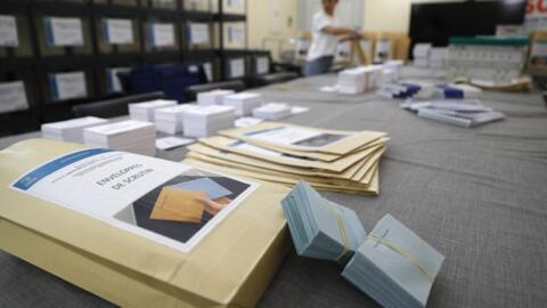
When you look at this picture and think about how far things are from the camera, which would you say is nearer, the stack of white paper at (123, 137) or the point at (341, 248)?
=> point at (341, 248)
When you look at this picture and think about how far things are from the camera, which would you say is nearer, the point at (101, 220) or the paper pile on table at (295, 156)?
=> point at (101, 220)
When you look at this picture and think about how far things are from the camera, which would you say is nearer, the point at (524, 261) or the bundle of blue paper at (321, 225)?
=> bundle of blue paper at (321, 225)
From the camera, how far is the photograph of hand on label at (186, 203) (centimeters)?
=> 46.9
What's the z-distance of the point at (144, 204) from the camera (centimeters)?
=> 46.5
